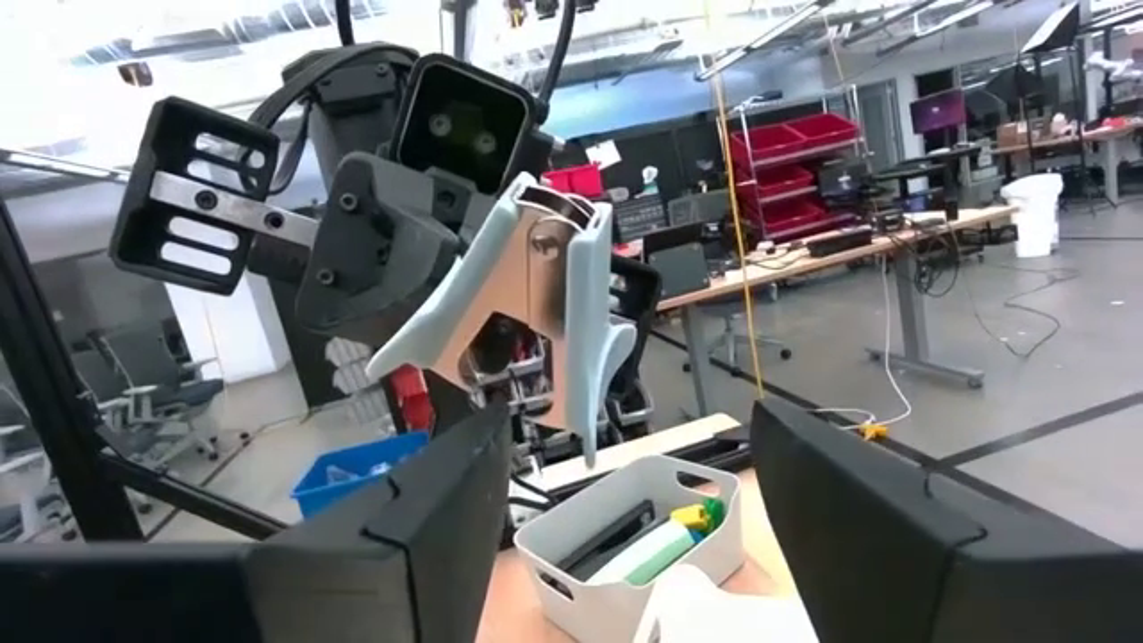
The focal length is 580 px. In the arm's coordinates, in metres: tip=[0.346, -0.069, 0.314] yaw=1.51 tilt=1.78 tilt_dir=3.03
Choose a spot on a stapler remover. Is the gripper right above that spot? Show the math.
Stapler remover: at (520, 306)
Going straight down, the gripper lands at: (631, 423)
Gap right in the image ~ -0.017 m
Gap up in the image ~ 0.009 m
Image right, in the arm's axes = (cos(yaw), sin(yaw)) = (cos(1.51), sin(1.51)) = (0.061, 0.998)
Image up, in the arm's axes = (-sin(yaw), cos(yaw)) = (-0.998, 0.061)
Move = gap right * image right + gap up * image up = -0.017 * (0.061, 0.998) + 0.009 * (-0.998, 0.061) = (-0.010, -0.016) m
Goal = tip + move = (0.346, -0.069) + (-0.010, -0.016) = (0.336, -0.085) m
Distance to move = sqrt((-0.010)**2 + (-0.016)**2) = 0.019 m
Lined up (within 0.02 m)? 0.019 < 0.02, so yes
